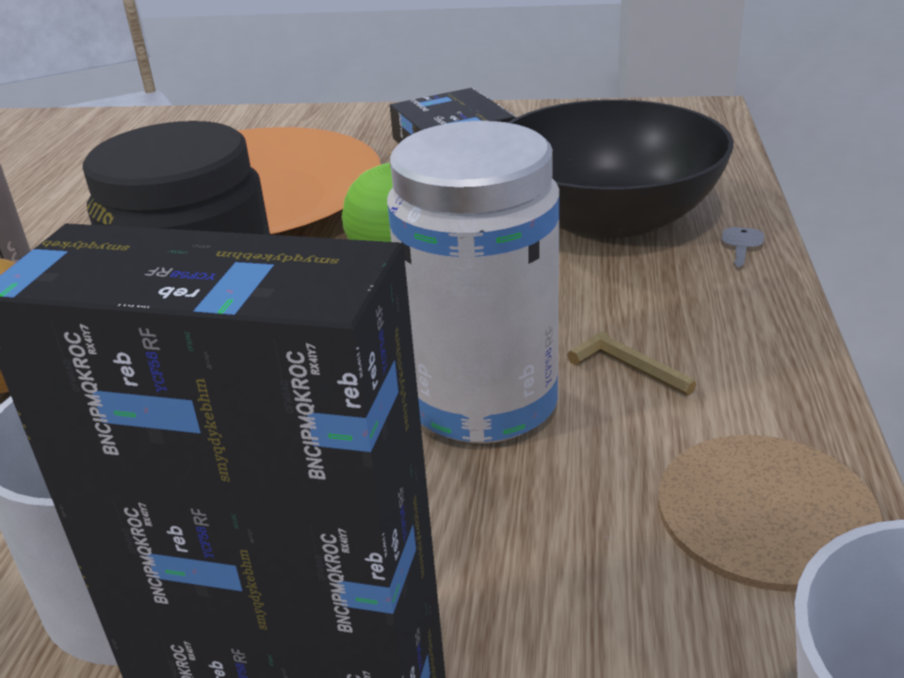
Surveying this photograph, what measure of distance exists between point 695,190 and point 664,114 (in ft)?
0.371

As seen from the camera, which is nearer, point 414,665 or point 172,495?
point 172,495

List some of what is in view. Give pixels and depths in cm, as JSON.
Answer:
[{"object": "coaster", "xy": [760, 507], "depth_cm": 37.7}, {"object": "bowl", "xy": [629, 159], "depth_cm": 64.5}]

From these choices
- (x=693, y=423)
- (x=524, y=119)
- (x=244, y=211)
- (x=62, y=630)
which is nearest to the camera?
(x=62, y=630)

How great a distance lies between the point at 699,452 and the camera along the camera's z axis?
40.7cm

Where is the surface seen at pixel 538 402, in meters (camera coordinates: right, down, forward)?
(0.039, 0.028, 0.419)

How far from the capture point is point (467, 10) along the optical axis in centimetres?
469.4

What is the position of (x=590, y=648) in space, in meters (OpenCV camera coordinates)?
(0.049, 0.109, 0.330)

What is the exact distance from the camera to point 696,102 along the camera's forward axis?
0.780m

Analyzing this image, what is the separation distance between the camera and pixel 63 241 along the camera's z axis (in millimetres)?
230

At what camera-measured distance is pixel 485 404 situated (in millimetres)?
407

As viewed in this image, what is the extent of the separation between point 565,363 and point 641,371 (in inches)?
1.51

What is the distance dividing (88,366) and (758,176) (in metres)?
0.541

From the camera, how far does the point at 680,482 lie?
392 millimetres

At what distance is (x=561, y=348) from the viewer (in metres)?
0.487

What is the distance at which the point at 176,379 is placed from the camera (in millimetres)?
209

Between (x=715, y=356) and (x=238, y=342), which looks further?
(x=715, y=356)

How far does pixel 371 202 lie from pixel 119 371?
0.334 meters
